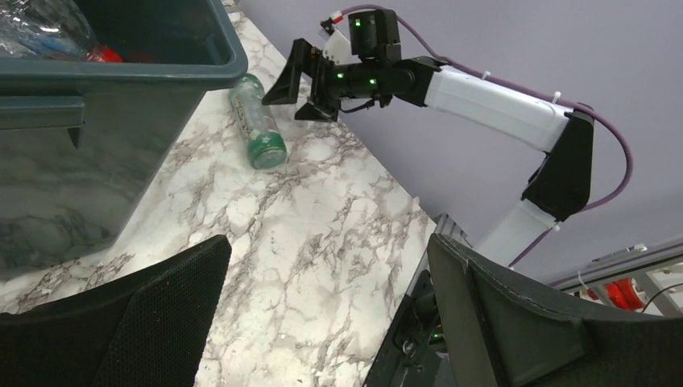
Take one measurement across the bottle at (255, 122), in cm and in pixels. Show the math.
Real size ≈ 5.7 cm
Endpoints: (241, 127), (272, 116)
Size in the image = sqrt((272 - 241)^2 + (127 - 116)^2) = 33 px
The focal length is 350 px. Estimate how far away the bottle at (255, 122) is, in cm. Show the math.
Distance = focal length * real size / size in the image = 350 * 5.7 / 33 = 60.5 cm
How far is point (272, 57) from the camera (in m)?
0.810
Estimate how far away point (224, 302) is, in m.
0.486
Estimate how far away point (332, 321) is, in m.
0.573
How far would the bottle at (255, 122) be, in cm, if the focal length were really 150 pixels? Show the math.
Distance = focal length * real size / size in the image = 150 * 5.7 / 33 = 25.9 cm
